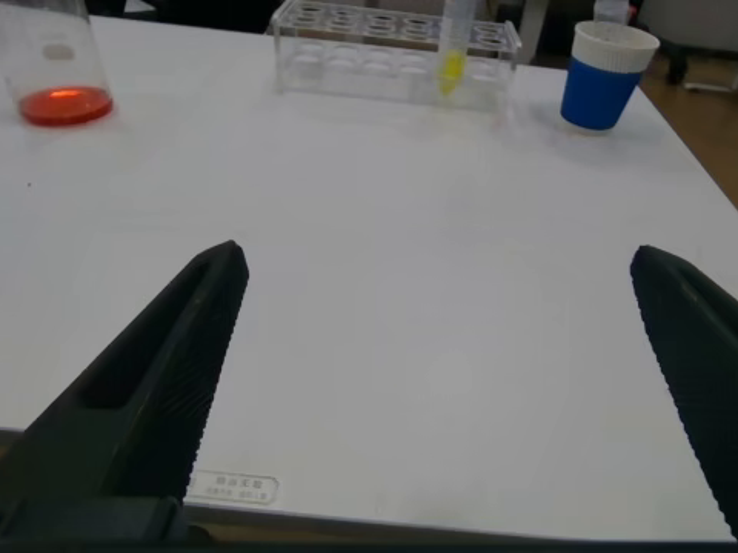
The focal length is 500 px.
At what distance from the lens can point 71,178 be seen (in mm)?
391

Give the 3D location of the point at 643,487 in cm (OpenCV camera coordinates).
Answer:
(13.3, 10.2, 23.1)

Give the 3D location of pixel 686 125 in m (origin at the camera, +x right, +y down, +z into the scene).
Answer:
(1.514, -0.723, 2.277)

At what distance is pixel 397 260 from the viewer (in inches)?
13.54

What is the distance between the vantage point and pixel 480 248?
35.7cm

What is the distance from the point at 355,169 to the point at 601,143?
10.06 inches

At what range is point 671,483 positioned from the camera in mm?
233

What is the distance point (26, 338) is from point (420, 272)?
0.752ft

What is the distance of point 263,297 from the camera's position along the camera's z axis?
31.1 cm

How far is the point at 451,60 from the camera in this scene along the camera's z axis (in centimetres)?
49.3

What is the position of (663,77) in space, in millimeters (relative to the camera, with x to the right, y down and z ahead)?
(1677, -1135, 2730)

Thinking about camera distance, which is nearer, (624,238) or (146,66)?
(624,238)

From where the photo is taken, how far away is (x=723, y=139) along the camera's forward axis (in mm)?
2190

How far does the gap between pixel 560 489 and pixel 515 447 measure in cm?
2.7

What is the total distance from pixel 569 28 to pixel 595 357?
123.21 inches

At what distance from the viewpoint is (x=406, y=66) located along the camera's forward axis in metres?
0.52

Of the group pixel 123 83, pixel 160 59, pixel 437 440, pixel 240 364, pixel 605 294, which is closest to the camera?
pixel 437 440

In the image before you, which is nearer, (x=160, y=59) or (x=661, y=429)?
(x=661, y=429)

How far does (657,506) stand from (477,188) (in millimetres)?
268

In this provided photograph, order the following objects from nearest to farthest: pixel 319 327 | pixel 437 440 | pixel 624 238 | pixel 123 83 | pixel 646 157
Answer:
pixel 437 440
pixel 319 327
pixel 624 238
pixel 646 157
pixel 123 83

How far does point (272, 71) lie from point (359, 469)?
47.2 centimetres

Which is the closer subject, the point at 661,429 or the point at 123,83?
the point at 661,429

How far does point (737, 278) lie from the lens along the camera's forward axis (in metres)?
0.35
